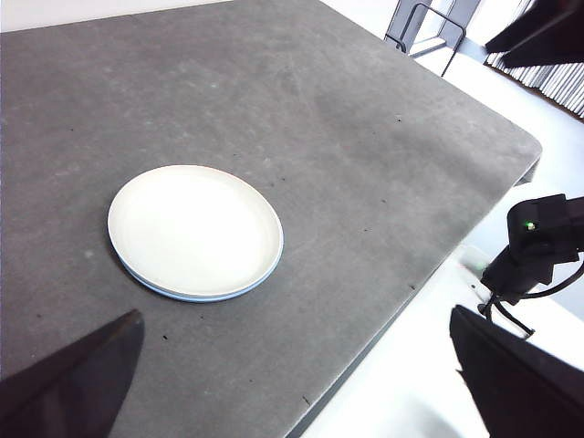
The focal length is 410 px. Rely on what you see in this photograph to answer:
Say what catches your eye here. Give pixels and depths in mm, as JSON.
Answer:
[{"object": "white plate", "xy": [193, 230], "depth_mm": 529}, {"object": "blue plate", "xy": [218, 297], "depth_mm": 471}, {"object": "green light", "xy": [530, 225], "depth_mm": 512}]

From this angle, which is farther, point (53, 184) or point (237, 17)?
point (237, 17)

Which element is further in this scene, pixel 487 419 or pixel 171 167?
pixel 171 167

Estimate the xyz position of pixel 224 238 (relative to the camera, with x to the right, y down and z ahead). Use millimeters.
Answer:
(-95, 25, 530)

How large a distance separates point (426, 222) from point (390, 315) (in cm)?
20.3

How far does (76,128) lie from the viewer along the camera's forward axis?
60.2 centimetres

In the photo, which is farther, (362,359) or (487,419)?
(362,359)

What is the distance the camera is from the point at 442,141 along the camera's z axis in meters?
0.841

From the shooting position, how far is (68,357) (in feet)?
0.305

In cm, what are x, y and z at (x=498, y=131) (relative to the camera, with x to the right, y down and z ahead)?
(44.9, -19.7, 93.5)

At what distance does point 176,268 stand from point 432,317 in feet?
1.075

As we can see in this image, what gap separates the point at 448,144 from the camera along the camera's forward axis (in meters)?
0.842

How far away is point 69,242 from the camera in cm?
47.8

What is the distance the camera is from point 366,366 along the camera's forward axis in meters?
0.469

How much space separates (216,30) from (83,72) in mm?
330

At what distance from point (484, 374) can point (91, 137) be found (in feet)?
2.048

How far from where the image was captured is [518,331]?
55.3 centimetres

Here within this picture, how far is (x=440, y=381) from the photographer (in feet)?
1.571
